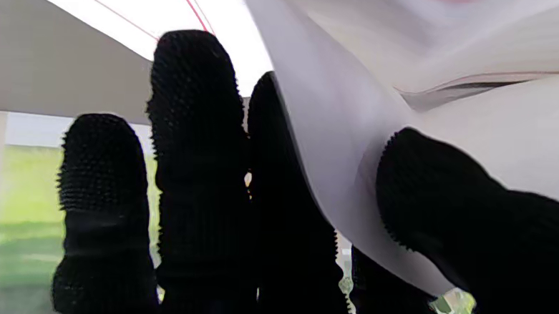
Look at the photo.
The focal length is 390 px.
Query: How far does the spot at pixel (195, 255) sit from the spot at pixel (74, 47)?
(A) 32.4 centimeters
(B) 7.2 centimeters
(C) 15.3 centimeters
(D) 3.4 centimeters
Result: (C) 15.3 centimeters
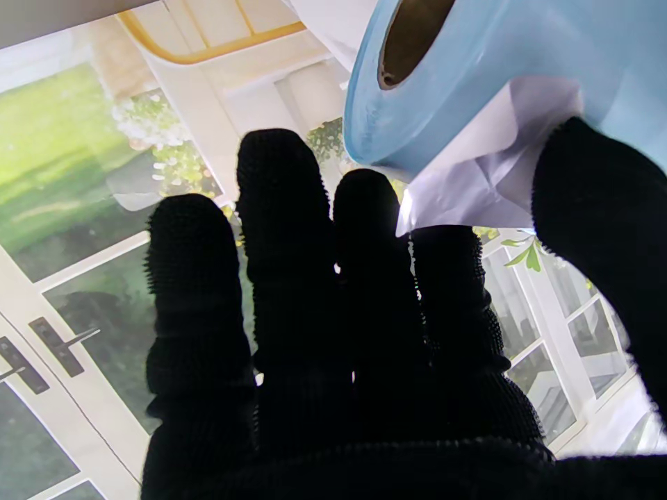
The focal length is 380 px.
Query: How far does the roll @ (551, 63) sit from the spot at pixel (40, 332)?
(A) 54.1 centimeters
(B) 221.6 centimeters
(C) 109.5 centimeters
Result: (A) 54.1 centimeters
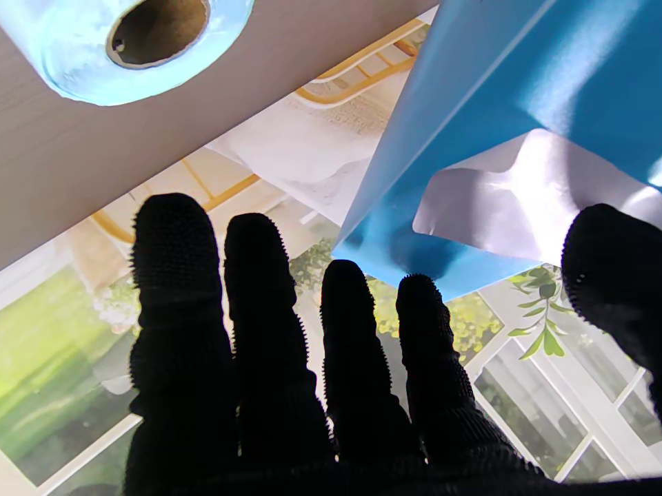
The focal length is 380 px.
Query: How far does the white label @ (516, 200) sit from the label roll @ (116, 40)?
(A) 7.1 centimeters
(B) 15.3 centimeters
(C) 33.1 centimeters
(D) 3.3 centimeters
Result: (B) 15.3 centimeters
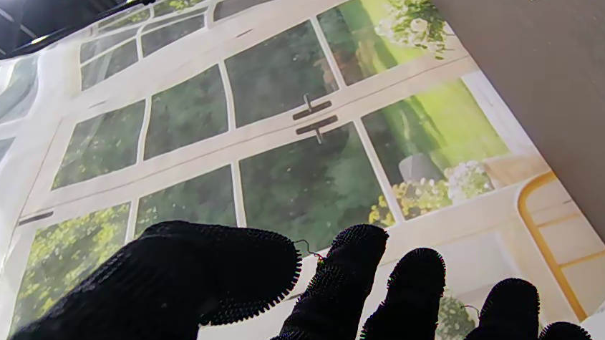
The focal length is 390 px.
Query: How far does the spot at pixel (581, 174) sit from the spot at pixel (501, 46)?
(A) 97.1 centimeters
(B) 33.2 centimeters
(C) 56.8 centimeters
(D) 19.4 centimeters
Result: (D) 19.4 centimeters
